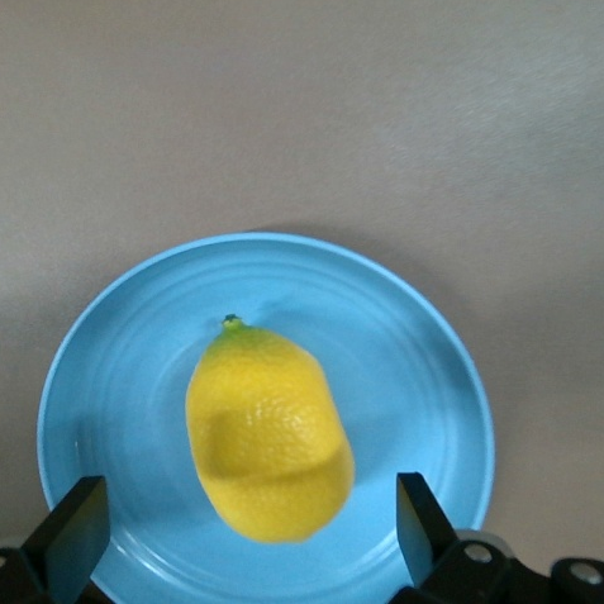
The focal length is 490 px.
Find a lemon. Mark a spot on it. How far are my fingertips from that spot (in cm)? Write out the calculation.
Where the fingertips would meet: pixel (253, 480), depth ≈ 16.4 cm
Lemon: pixel (272, 455), depth ≈ 16.4 cm
Ahead = object depth − fingertip depth = 16.4 − 16.4 = 0.0 cm
Right of the fingertips ≈ 0.7 cm
Down from the fingertips ≈ -0.9 cm
Straight-line distance = √(ahead² + right² + down²) = √(0.0² + 0.7² + (-0.9)²) = 1.1 cm
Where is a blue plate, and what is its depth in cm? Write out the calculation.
Pixel: (399, 369)
Opposite edges: (39, 418), (490, 418)
Apparent size = 490 − 39 = 451 px
Real size ≈ 18.5 cm
Depth = focal length × real size / apparent size = 490 × 18.5 / 451 = 20.1 cm
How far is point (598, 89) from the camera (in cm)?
19.9
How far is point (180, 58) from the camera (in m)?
0.206
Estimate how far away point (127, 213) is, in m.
0.217
